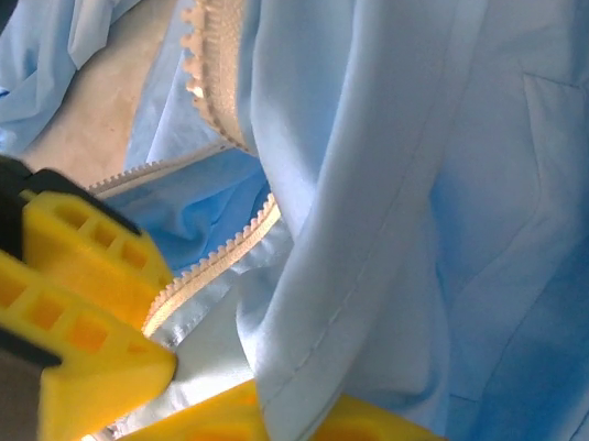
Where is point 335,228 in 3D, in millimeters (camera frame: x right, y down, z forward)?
(6, 1, 70)

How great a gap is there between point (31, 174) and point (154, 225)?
7.8 cm

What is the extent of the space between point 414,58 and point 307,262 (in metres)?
0.039

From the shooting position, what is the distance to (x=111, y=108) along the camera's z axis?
341 mm

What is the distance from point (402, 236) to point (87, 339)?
0.087m

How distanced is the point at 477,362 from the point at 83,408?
0.138 metres

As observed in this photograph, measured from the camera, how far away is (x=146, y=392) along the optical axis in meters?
0.121

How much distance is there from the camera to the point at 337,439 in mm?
69

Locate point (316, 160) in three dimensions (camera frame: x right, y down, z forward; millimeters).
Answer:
(4, -12, 84)

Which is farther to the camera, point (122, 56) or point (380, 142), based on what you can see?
point (122, 56)

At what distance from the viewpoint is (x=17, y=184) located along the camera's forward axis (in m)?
0.130

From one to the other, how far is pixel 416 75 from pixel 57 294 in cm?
10.2

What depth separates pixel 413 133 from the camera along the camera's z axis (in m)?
0.074

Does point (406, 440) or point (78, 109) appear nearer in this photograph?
point (406, 440)

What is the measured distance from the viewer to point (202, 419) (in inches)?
2.76

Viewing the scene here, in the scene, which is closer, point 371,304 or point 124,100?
point 371,304

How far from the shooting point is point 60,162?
1.201ft

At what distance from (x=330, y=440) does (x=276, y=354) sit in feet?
0.056

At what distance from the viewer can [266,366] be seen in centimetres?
6.8

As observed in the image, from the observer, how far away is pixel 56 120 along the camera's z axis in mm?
372

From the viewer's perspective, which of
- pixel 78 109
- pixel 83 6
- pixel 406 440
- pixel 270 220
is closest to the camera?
pixel 406 440

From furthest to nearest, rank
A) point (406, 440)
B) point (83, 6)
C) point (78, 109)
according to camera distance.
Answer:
point (78, 109), point (83, 6), point (406, 440)

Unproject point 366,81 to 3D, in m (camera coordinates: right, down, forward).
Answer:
(0.012, -0.023, 0.072)
